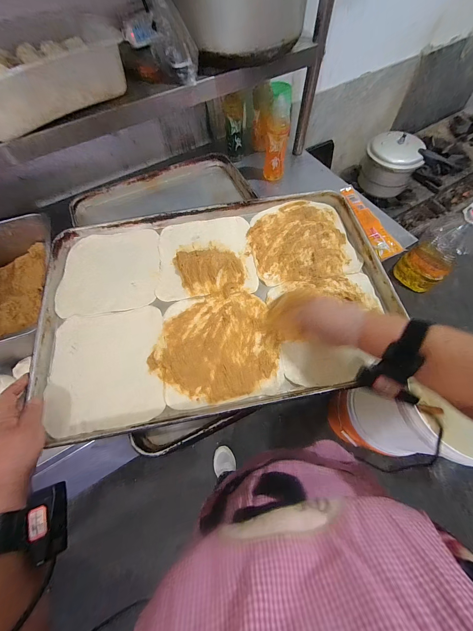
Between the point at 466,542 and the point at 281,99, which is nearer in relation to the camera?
the point at 281,99

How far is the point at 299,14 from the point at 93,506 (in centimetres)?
173.5

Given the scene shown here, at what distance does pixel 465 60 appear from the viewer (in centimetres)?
142.5

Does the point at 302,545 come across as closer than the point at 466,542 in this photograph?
Yes

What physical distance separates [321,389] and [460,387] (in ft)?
0.49

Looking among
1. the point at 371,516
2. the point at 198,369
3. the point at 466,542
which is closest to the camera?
the point at 371,516

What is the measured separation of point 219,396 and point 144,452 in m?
0.13

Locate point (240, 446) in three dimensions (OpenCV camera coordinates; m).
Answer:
(0.020, 0.635, 1.211)

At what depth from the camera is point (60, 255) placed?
49.5cm

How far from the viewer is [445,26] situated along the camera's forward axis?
1.28 meters

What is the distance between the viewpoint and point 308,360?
39.4 cm

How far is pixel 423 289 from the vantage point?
1564 millimetres

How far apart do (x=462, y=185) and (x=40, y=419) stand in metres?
2.24

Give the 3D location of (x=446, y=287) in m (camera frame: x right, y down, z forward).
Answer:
(1.263, -0.165, 1.493)

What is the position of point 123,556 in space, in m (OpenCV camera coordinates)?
(-0.468, 1.003, 1.035)

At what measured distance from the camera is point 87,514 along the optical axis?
1.03 meters

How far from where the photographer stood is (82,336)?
0.43 metres

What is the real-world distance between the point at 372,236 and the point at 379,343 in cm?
52.2

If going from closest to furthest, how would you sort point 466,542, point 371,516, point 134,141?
point 371,516 < point 134,141 < point 466,542

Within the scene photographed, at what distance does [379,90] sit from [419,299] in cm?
118.8

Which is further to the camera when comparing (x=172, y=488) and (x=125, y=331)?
(x=172, y=488)

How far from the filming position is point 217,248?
50.6 centimetres

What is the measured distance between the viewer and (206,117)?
0.94m
